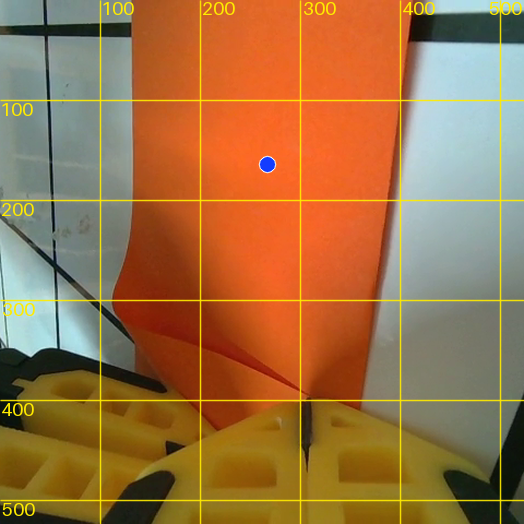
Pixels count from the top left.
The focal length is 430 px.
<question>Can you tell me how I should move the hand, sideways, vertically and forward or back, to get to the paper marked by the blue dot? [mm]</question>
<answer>left: 9mm / up: 50mm / forward: 27mm</answer>
